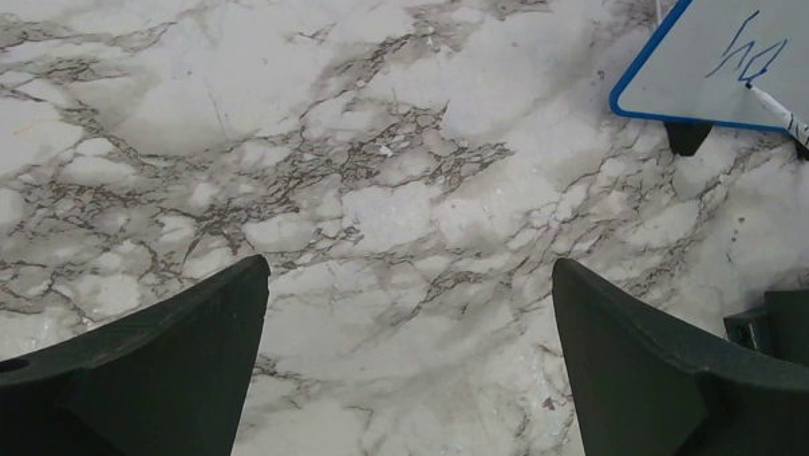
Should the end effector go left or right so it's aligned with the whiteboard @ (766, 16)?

Right.

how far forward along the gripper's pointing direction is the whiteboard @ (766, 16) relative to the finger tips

21.2 centimetres.

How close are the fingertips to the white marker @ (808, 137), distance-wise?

33.0 centimetres.

